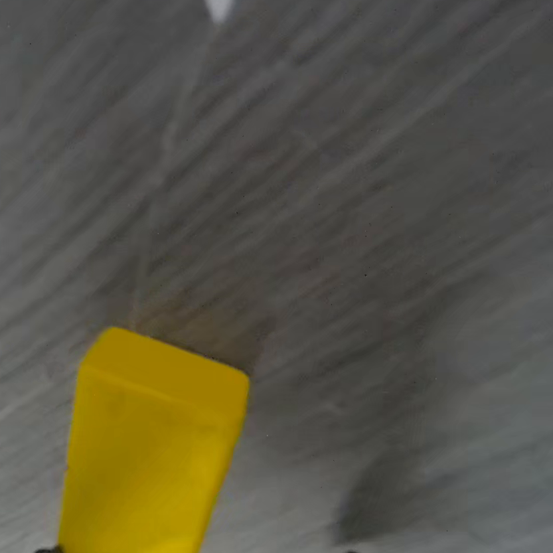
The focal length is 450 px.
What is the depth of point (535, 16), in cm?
5.8
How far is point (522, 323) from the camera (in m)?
0.076
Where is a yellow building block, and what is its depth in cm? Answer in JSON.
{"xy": [161, 403], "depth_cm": 7.2}
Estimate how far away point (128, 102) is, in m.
0.069
